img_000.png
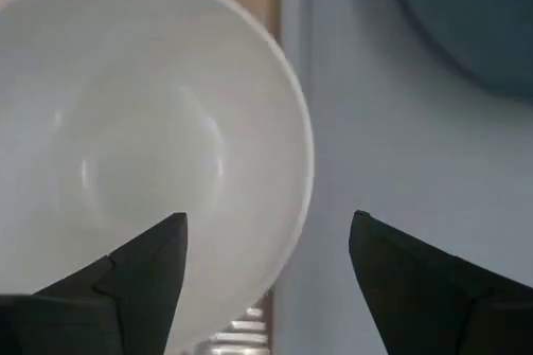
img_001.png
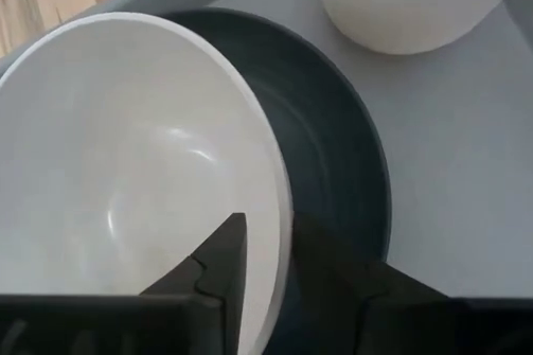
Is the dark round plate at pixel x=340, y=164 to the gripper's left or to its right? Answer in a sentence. It's right for the dark round plate at pixel x=340, y=164.
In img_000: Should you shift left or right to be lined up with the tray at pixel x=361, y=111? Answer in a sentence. I'd say right.
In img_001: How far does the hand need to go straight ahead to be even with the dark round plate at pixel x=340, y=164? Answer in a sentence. I'd say 58 millimeters.
